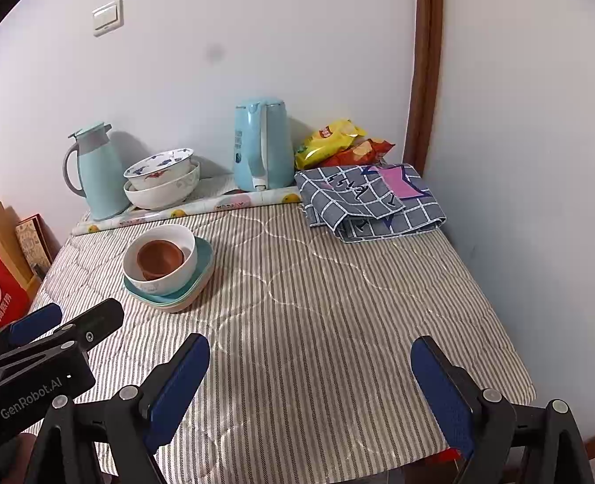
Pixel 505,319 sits 434 mm from the camera.
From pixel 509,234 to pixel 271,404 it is 523 mm.
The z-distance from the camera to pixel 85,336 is 98 mm.
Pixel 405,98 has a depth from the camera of 645 mm.
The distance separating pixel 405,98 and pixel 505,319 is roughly 623 mm.
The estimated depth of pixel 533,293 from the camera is 357 mm.
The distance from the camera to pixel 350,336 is 332 mm.
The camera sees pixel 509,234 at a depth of 423 mm.
